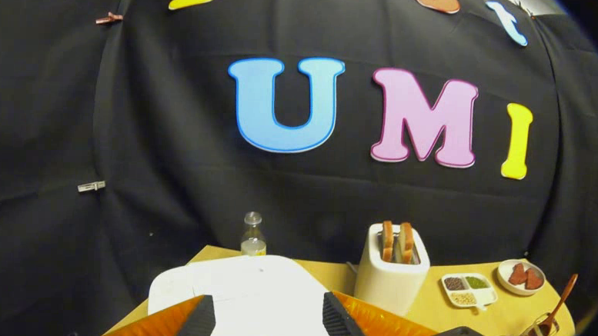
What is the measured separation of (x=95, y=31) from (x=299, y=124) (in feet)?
2.792

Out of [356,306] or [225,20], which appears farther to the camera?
[225,20]

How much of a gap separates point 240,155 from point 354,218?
39.4cm

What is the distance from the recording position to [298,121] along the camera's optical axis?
0.670m

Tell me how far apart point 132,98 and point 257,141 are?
18.31 inches

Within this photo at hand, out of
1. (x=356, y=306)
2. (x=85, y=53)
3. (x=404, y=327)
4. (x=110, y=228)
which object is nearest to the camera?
(x=404, y=327)

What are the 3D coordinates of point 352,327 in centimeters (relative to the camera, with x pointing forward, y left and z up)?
(9.4, -3.0, -8.6)

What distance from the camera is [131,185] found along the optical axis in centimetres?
70.1

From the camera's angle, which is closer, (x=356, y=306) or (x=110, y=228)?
(x=356, y=306)

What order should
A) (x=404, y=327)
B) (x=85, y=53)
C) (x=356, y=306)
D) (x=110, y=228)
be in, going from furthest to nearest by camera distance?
(x=110, y=228) → (x=85, y=53) → (x=356, y=306) → (x=404, y=327)

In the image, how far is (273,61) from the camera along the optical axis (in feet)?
2.108

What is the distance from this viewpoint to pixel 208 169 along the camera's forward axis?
2.275ft

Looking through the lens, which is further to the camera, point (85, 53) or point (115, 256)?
point (115, 256)

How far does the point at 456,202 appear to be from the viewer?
2.219ft

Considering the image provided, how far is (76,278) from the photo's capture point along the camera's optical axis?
1.599ft

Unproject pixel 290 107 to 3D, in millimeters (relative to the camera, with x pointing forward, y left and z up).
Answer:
(664, 20, 191)

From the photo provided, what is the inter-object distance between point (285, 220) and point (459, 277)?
0.571 metres

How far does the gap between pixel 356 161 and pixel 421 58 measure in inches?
16.61

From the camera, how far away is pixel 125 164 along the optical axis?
689 mm

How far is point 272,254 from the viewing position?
73.0 cm

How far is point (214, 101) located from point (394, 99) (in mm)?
517

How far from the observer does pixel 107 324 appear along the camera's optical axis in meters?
0.551

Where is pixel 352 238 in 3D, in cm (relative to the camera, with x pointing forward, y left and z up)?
(71.6, -17.1, -24.2)
